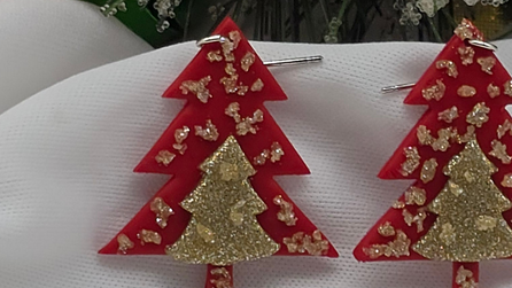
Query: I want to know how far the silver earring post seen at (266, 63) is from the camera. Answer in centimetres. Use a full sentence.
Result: Looking through the camera, the silver earring post seen at (266, 63) is about 20.2 cm away.
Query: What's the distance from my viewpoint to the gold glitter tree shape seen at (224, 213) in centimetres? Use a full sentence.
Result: The gold glitter tree shape seen at (224, 213) is at a depth of 19.5 cm.
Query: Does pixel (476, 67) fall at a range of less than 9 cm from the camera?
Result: No
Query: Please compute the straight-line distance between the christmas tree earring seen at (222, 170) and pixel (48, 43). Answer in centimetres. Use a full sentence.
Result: Measured point to point, the christmas tree earring seen at (222, 170) and pixel (48, 43) are 4.0 cm apart.
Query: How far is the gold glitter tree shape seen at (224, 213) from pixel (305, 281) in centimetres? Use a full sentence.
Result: distance from the gold glitter tree shape seen at (224, 213) to pixel (305, 281) is roughly 1.7 cm
